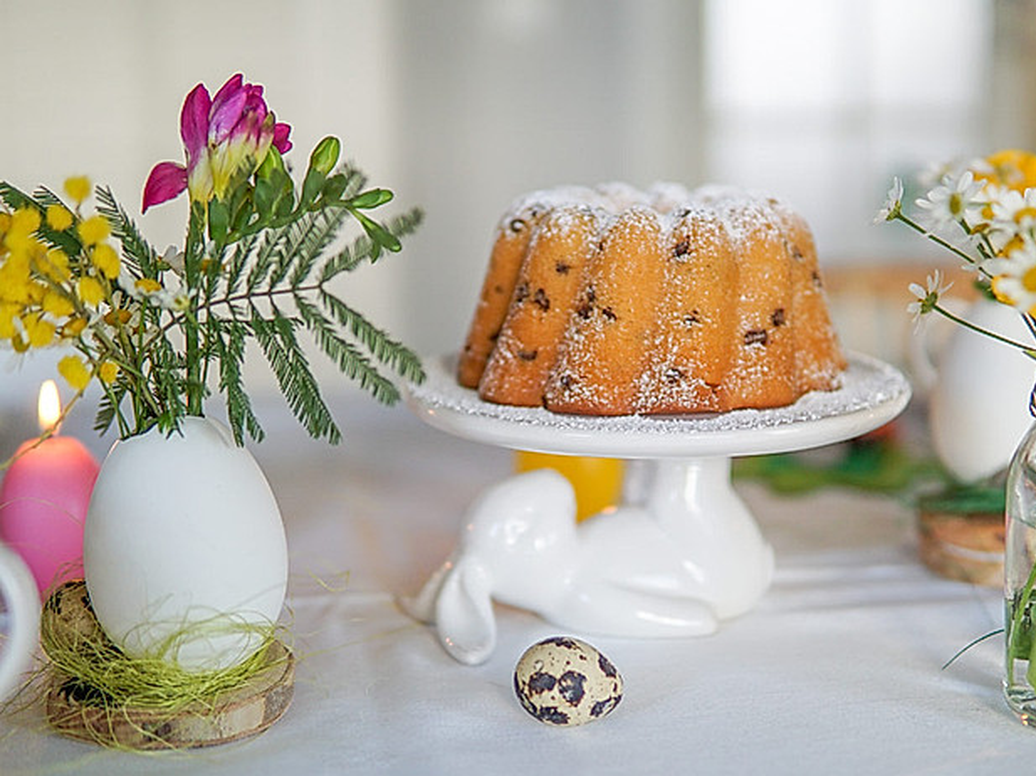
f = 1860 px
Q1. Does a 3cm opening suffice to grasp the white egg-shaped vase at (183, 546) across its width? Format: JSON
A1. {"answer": false}

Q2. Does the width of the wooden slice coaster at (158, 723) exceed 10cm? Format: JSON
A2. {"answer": false}

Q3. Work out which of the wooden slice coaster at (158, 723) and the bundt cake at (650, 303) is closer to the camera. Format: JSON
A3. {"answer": "wooden slice coaster"}

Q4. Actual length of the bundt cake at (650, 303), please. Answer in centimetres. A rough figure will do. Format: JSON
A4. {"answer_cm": 13}

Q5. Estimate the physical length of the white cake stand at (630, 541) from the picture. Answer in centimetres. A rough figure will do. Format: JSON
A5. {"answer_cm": 19}

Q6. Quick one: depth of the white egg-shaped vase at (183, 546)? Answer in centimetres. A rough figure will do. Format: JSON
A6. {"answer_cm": 56}

